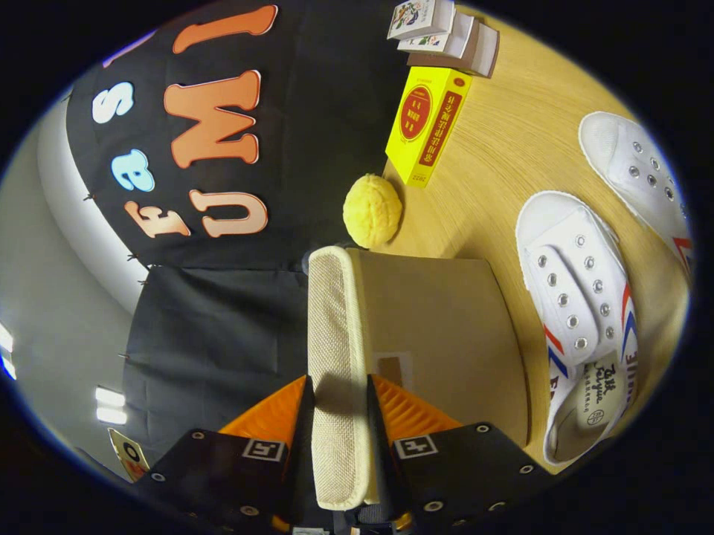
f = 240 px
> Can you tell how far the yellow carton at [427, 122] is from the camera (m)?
0.323 meters
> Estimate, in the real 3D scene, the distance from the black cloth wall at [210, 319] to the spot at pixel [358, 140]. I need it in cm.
110.4 centimeters
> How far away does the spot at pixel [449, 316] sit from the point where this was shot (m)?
0.197 meters
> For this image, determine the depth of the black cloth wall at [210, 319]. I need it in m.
1.024 meters
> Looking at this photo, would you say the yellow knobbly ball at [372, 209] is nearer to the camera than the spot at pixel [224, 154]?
yes
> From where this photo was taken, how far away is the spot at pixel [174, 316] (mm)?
968 millimeters
